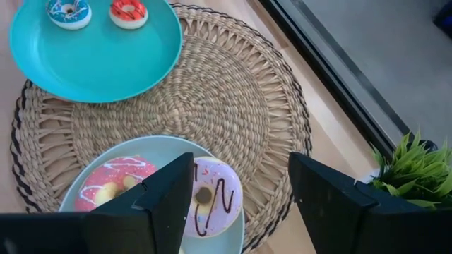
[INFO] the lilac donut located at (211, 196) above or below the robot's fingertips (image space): Below.
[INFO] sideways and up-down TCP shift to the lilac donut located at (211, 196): Left: 0.9 inches, down: 3.7 inches.
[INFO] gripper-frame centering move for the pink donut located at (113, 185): Left: 4.8 inches, down: 3.1 inches.
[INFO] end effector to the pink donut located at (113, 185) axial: 3.8 inches.
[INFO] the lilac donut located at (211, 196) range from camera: 9.2 inches.
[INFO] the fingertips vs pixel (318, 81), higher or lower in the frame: Lower.
